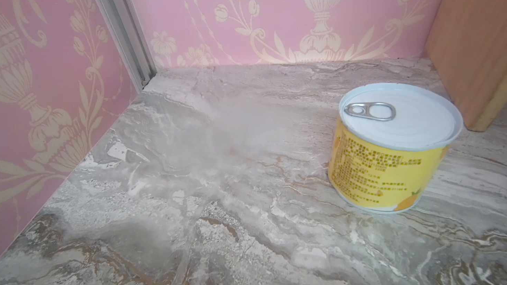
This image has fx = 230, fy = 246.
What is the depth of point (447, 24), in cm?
29.3
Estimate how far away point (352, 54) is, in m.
0.383
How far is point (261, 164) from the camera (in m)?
0.229
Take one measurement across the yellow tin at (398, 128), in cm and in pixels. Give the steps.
Physical size ≈ 9.3 cm
Opposite edges: (385, 212), (406, 84)
Apparent size = √((406 - 385)² + (212 - 84)²) = 130 px
